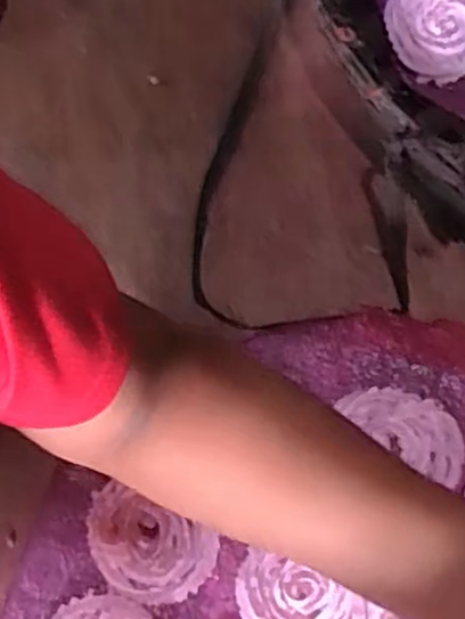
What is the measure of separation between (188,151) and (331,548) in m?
0.272

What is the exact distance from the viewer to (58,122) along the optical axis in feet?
1.674

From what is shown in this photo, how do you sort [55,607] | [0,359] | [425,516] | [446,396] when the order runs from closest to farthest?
[0,359], [425,516], [55,607], [446,396]

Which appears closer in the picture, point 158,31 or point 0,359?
point 0,359

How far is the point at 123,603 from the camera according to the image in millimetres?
439

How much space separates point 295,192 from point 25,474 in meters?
0.245

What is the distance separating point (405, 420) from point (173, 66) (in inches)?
10.78

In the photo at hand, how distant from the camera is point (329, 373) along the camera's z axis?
1.594 ft

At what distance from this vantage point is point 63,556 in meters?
0.445

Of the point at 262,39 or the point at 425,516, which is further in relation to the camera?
the point at 262,39

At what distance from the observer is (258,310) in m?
0.489

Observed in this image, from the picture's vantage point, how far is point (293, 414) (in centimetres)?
36.9

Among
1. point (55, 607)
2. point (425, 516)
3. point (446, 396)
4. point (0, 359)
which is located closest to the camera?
point (0, 359)

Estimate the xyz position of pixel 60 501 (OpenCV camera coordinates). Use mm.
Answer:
(-100, 111, 455)

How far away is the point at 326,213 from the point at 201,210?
0.268 ft

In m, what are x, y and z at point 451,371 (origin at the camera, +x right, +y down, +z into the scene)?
(0.133, 0.037, 0.482)

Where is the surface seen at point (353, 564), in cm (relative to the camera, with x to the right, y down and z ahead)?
(5.3, 11.3, 35.3)

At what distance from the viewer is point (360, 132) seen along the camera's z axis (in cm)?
51.1

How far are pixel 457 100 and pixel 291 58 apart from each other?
0.371ft

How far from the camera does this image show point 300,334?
1.595 ft

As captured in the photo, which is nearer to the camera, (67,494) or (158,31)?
(67,494)

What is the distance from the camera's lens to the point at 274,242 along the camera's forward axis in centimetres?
50.1

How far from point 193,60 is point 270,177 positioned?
97mm
